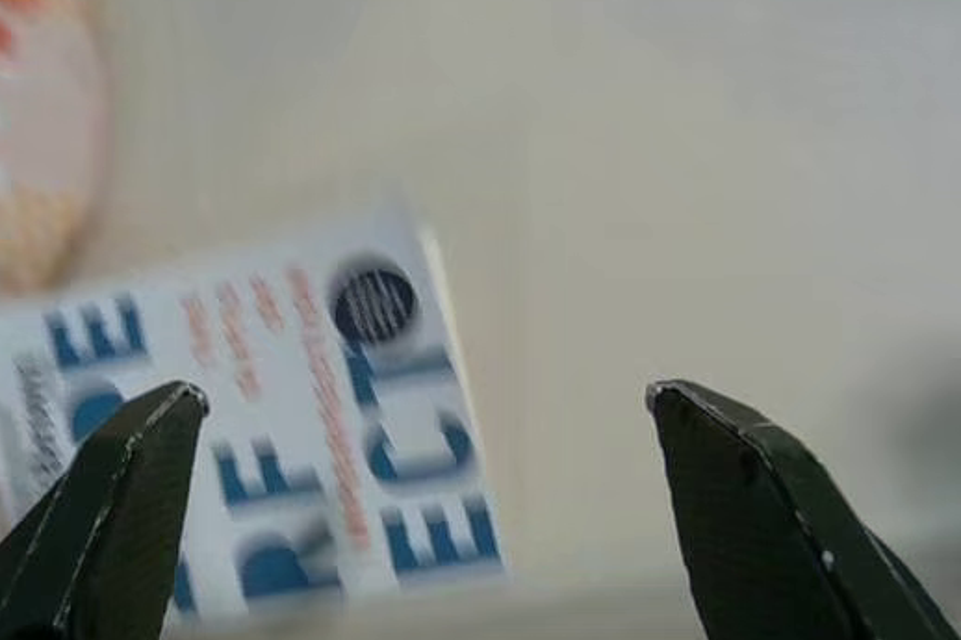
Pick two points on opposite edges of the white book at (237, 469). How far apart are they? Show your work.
True span ~ 13.8 cm
Opposite edges: (192, 259), (266, 598)
Span in pixels = sqrt((266 - 192)**2 + (598 - 259)**2) = 347 px
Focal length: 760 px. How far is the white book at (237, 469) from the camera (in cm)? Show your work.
Depth = focal length * true span / span in pixels = 760 * 13.8 / 347 = 30.2 cm
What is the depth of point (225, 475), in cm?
30.1
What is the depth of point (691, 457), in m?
0.100
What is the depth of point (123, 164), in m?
0.395
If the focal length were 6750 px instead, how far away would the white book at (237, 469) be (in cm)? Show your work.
Depth = focal length * true span / span in pixels = 6750 * 13.8 / 347 = 268.4 cm
